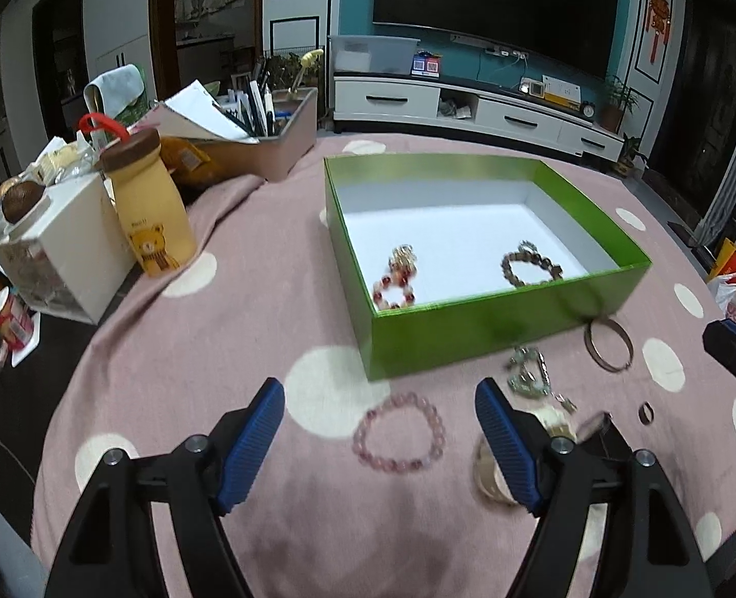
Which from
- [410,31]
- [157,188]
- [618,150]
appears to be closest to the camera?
[157,188]

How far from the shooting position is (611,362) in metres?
0.219

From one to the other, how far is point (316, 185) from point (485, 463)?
36.4cm

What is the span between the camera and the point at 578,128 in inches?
59.13

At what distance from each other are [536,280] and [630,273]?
9.9 centimetres

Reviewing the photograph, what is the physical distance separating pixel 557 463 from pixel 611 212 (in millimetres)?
557

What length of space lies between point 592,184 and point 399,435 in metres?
0.614

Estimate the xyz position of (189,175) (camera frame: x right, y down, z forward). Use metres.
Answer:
(-0.228, -0.157, 0.333)

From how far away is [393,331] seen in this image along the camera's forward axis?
0.168 meters

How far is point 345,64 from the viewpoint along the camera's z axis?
1.394 metres

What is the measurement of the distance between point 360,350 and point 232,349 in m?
0.098

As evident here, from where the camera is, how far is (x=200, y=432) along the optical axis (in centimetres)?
17.6

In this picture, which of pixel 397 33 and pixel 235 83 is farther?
pixel 235 83

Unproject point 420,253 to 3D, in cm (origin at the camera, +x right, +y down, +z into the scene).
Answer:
(5.1, -4.5, 30.2)

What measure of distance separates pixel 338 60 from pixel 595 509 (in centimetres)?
194.3

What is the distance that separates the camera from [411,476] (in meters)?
0.168

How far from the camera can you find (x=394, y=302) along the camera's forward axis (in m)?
0.256

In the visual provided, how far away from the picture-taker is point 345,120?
65.19 inches

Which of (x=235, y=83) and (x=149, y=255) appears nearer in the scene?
(x=149, y=255)

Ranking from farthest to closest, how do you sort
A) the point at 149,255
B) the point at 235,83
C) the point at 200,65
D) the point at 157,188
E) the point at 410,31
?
the point at 235,83 → the point at 200,65 → the point at 410,31 → the point at 149,255 → the point at 157,188

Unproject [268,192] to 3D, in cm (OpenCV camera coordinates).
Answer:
(-13.0, -13.9, 38.0)

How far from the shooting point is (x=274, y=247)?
304 mm

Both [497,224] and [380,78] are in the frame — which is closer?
[497,224]
